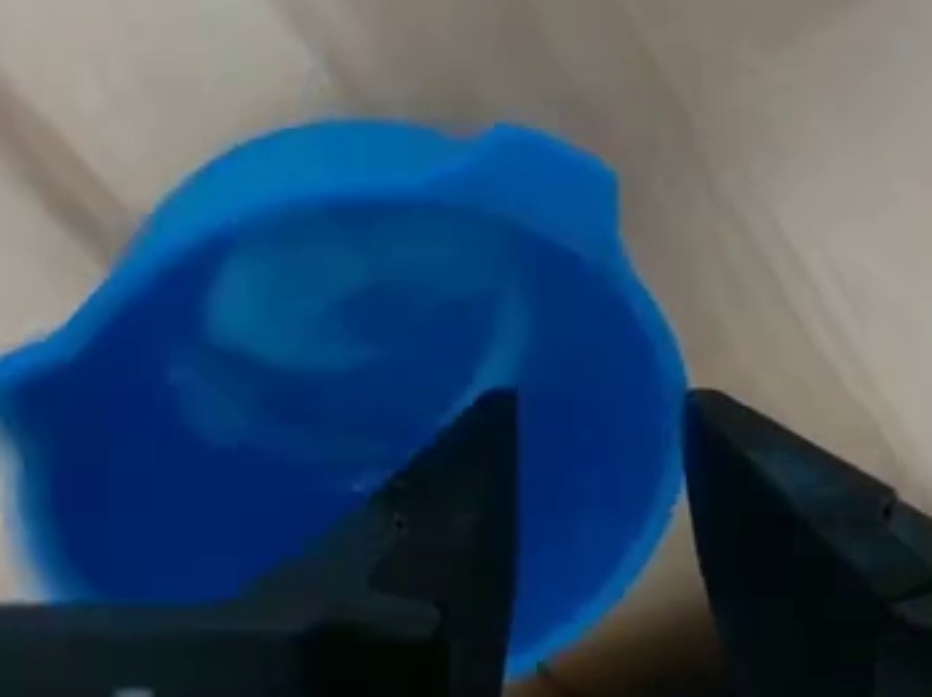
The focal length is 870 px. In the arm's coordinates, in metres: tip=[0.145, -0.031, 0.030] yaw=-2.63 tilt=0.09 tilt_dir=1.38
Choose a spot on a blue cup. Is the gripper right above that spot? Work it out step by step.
Blue cup: at (372, 271)
Where the gripper would land: (605, 269)
Error right in the image: about -0.039 m
Error up in the image: about 0.001 m
Image right, in the arm's axes = (cos(yaw), sin(yaw)) = (cos(-2.63), sin(-2.63)) = (-0.872, -0.490)
Image up, in the arm's axes = (-sin(yaw), cos(yaw)) = (0.490, -0.872)
Move = error right * image right + error up * image up = -0.039 * (-0.872, -0.490) + 0.001 * (0.490, -0.872) = (0.034, 0.018) m
Target = tip + move = (0.145, -0.031) + (0.034, 0.018) = (0.179, -0.013) m
Distance to move = sqrt(0.034^2 + 0.018^2) = 0.038 m
Lined up (within 0.02 m)? 0.038 >= 0.02, so no
